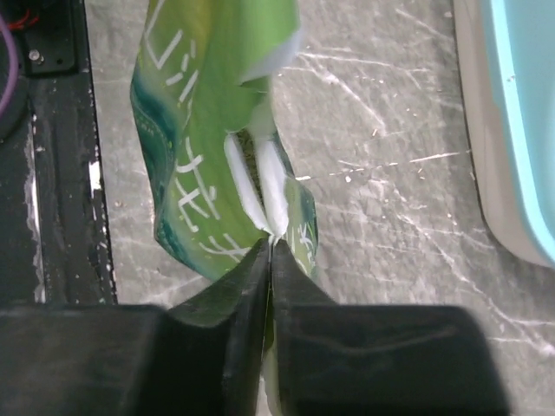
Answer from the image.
Measured from the camera, the litter box seen at [506, 36] is 0.315 meters away.
The forward distance from the fingertips along the tool axis to the green pouch seen at [206, 134] is 0.035 meters.
From the hand's current position, the litter box seen at [506, 36] is to the right.
From the hand's current position, the green pouch seen at [206, 134] is to the left.
